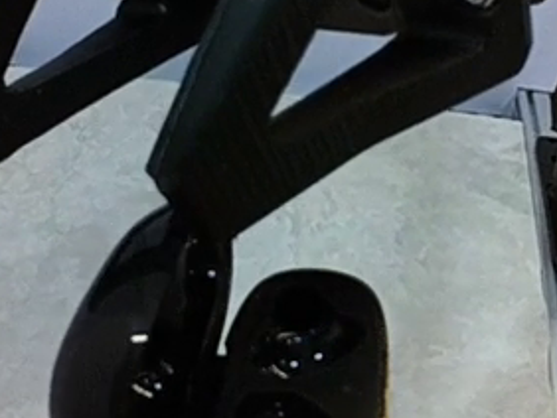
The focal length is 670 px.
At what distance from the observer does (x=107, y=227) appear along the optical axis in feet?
1.95

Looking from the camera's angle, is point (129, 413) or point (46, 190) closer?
point (129, 413)

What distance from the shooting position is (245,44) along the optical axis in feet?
0.26

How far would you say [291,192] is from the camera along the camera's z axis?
0.09m

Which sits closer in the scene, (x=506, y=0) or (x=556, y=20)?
(x=506, y=0)

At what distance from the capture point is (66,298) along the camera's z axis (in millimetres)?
525

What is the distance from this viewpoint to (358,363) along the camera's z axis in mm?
88

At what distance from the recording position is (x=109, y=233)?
1.930 ft

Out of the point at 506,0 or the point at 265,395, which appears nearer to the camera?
the point at 265,395

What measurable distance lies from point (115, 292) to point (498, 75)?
0.07 meters

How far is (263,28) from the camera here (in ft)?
0.26

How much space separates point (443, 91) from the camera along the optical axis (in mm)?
107

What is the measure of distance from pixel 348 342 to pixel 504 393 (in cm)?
40.5

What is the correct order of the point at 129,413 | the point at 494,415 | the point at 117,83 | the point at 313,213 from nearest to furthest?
the point at 129,413, the point at 117,83, the point at 494,415, the point at 313,213

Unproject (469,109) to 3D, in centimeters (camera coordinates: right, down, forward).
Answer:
(23.1, -11.9, 78.6)

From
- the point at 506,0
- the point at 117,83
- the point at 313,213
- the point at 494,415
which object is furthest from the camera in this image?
the point at 313,213

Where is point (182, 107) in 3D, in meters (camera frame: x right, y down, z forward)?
(-0.012, -0.012, 0.080)

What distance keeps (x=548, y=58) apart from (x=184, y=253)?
766 mm

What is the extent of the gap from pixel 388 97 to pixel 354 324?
0.04m

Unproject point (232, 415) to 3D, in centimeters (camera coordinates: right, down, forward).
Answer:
(-0.6, 2.6, 8.1)

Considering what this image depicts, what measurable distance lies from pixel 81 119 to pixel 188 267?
2.271 feet

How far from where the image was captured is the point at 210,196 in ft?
0.27
